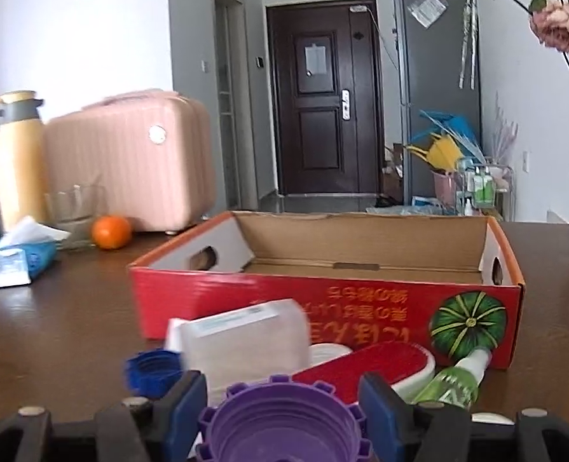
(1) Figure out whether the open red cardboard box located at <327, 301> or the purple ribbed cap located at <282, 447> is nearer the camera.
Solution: the purple ribbed cap
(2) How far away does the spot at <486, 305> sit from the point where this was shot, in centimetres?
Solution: 31.0 centimetres
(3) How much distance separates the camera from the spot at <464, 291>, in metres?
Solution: 0.313 metres
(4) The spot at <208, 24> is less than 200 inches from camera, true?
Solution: yep
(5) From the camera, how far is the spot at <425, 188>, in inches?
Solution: 123.3 inches
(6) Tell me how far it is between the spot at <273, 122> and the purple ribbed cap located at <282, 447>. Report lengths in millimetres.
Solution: 5030 millimetres
